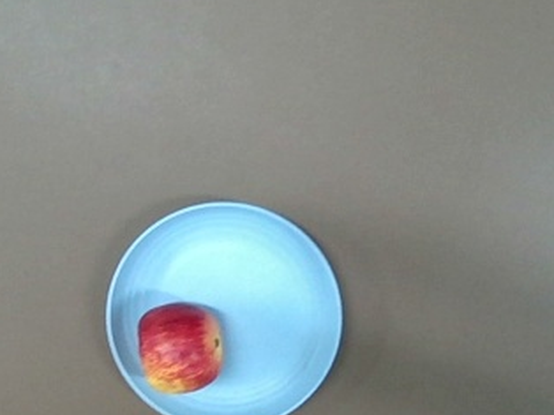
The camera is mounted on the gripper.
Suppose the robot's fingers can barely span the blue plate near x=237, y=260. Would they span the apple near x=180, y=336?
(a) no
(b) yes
b
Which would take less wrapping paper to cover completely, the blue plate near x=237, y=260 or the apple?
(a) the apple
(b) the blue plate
a
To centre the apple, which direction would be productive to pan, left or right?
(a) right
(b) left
b
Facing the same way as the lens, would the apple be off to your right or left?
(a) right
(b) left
b
